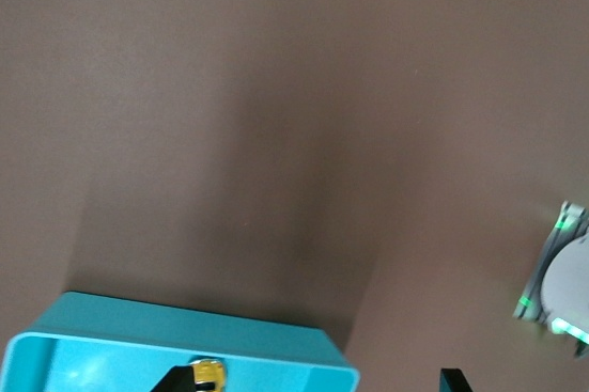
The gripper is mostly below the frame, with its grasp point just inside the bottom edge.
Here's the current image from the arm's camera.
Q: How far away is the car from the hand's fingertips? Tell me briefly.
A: 37.1 centimetres from the fingertips.
